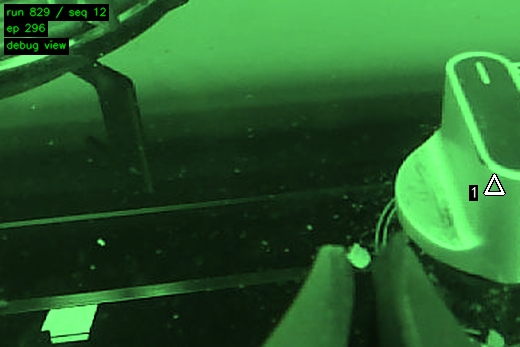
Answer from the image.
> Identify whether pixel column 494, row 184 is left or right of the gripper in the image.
Right.
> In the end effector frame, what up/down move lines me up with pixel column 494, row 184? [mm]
9 mm up.
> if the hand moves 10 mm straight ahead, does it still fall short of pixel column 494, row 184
Yes.
